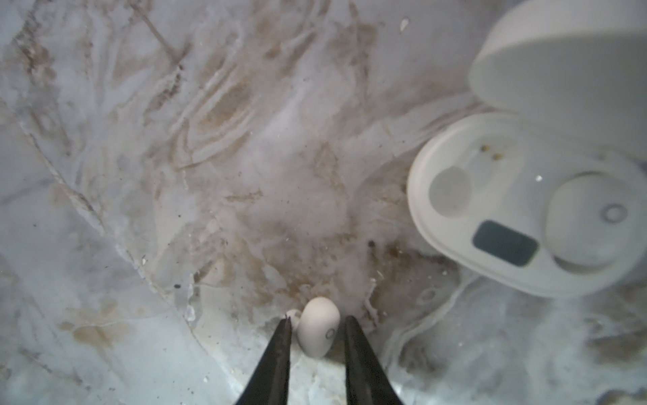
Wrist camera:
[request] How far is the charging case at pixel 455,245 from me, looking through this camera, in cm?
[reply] About 6.7 centimeters.
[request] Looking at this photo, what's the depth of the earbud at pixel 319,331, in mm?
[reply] About 91 millimeters.
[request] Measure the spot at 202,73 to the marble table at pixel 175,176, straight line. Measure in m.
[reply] About 0.045 meters.
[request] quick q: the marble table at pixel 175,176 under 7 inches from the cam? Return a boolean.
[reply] True
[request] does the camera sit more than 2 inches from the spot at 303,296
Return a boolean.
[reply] True
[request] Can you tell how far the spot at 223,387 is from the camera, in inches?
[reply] About 4.7 inches.
